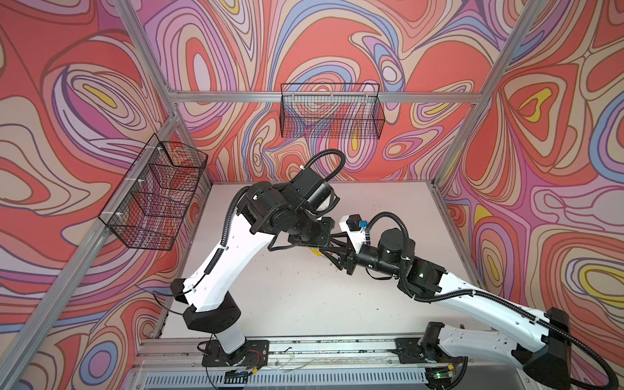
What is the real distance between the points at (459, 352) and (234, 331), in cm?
56.5
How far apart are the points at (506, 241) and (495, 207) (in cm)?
13.0
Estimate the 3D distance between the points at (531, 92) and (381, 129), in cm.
44.8
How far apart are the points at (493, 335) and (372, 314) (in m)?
0.362
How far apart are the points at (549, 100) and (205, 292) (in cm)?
99.9
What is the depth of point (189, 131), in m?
1.042
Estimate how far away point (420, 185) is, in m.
1.286
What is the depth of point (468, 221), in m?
1.038
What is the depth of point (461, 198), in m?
1.086
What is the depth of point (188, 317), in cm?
39.2
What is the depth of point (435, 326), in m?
0.677
